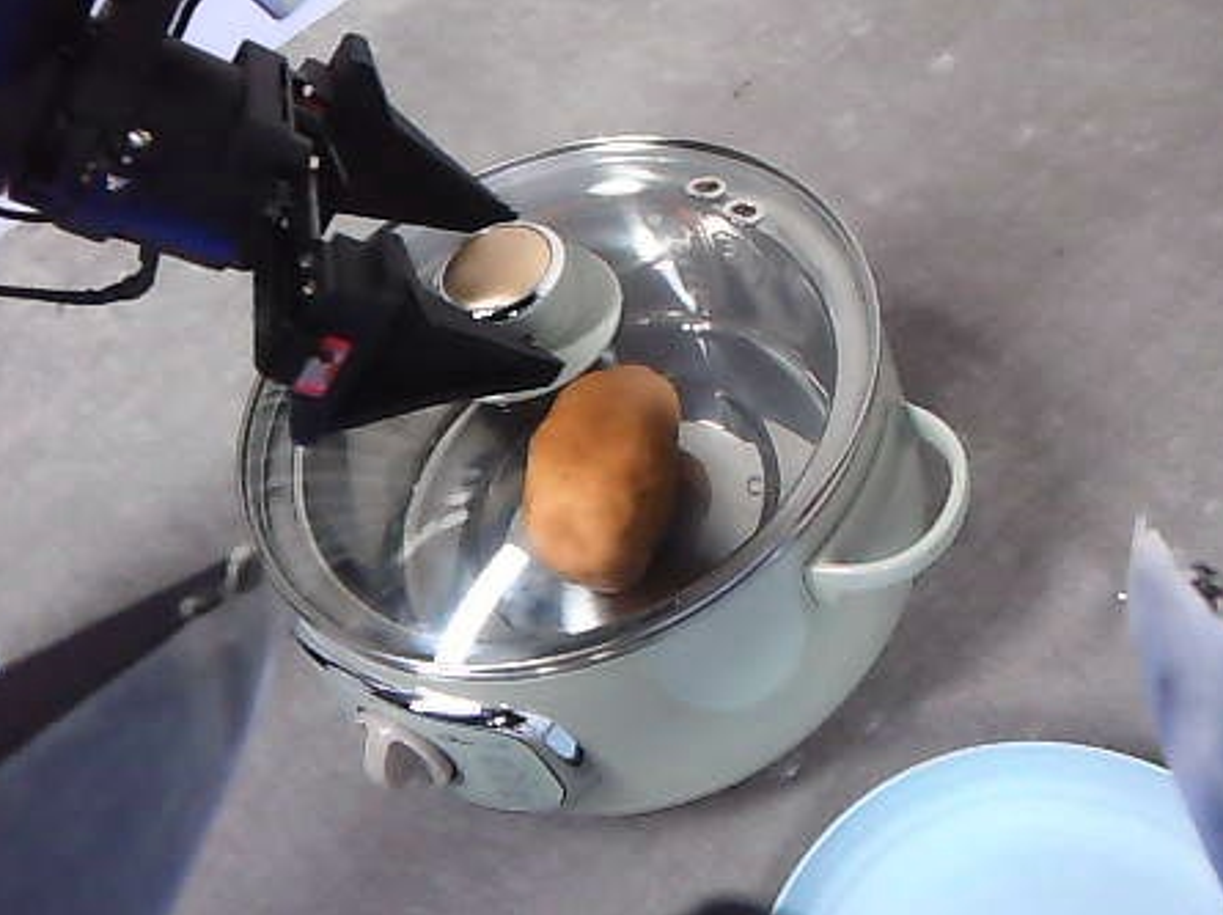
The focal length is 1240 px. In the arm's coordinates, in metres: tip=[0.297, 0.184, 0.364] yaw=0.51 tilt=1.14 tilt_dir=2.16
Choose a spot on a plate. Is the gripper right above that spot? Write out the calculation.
Plate: at (1010, 872)
Spot straight below the gripper: below the picture
Offset right in the picture ≈ 0.050 m
Offset up in the picture ≈ 0.090 m
Picture right, in the arm's axes = (cos(yaw), sin(yaw)) = (cos(0.51), sin(0.51)) = (0.873, 0.488)
Picture up, in the arm's axes = (-sin(yaw), cos(yaw)) = (-0.488, 0.873)
Move = offset right × picture right + offset up × picture up = 0.050 × (0.873, 0.488) + 0.090 × (-0.488, 0.873) = (0.000, 0.103) m
Goal = tip + move = (0.297, 0.184) + (0.000, 0.103) = (0.297, 0.287) m
Length of the move = √(0.000² + 0.103²) = 0.103 m
Lined up (within 0.02 m)? 0.103 ≥ 0.02, so no
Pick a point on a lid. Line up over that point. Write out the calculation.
Lid: at (388, 526)
Spot straight below the gripper: below the picture
Offset right in the picture ≈ -0.180 m
Offset up in the picture ≈ 0.222 m
Picture right, in the arm's axes = (cos(yaw), sin(yaw)) = (cos(0.51), sin(0.51)) = (0.873, 0.488)
Picture up, in the arm's axes = (-sin(yaw), cos(yaw)) = (-0.488, 0.873)
Move = offset right × picture right + offset up × picture up = -0.180 × (0.873, 0.488) + 0.222 × (-0.488, 0.873) = (-0.265, 0.106) m
Goal = tip + move = (0.297, 0.184) + (-0.265, 0.106) = (0.032, 0.290) m
Length of the move = √((-0.265)² + 0.106²) = 0.285 m
Lined up to begin with (within 0.02 m)? 0.285 ≥ 0.02, so no
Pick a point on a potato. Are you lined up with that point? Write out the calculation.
Potato: at (600, 471)
Spot straight below the gripper: below the picture
Offset right in the picture ≈ -0.081 m
Offset up in the picture ≈ 0.207 m
Picture right, in the arm's axes = (cos(yaw), sin(yaw)) = (cos(0.51), sin(0.51)) = (0.873, 0.488)
Picture up, in the arm's axes = (-sin(yaw), cos(yaw)) = (-0.488, 0.873)
Move = offset right × picture right + offset up × picture up = -0.081 × (0.873, 0.488) + 0.207 × (-0.488, 0.873) = (-0.172, 0.141) m
Goal = tip + move = (0.297, 0.184) + (-0.172, 0.141) = (0.125, 0.325) m
Length of the move = √((-0.172)² + 0.141²) = 0.222 m
Lined up (within 0.02 m)? 0.222 ≥ 0.02, so no
